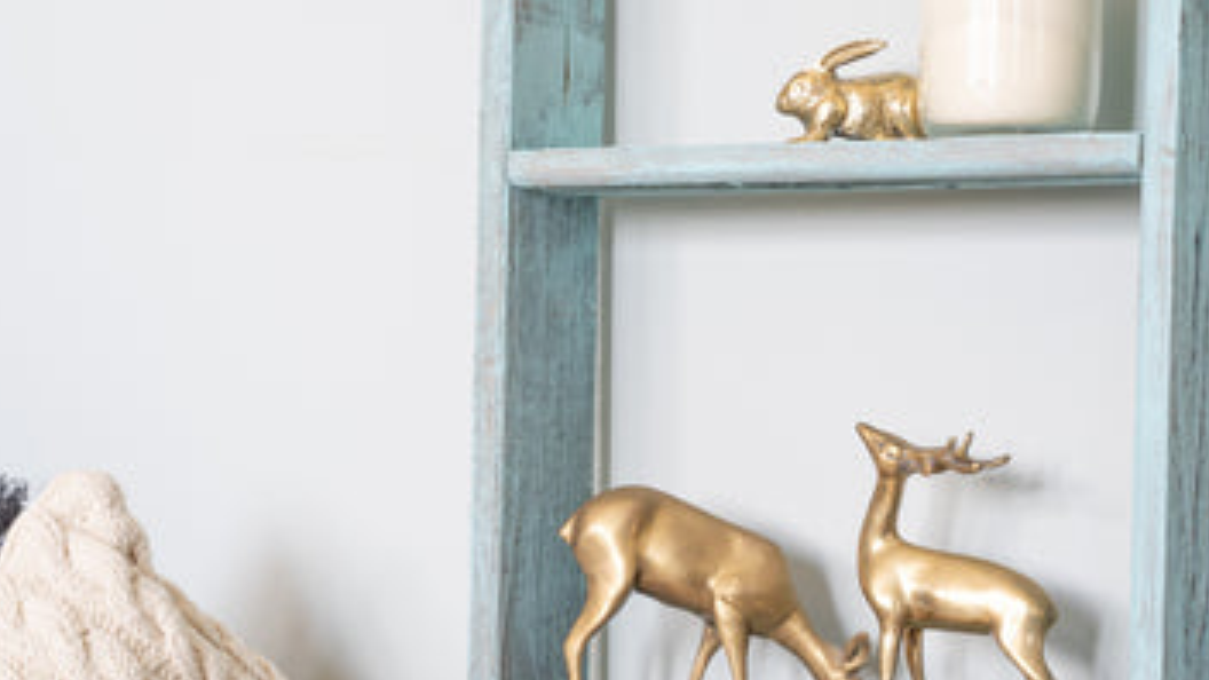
How long is the wooden shelf board near [832, 163] in actual size? A rough figure will do.
=> 0.4 meters
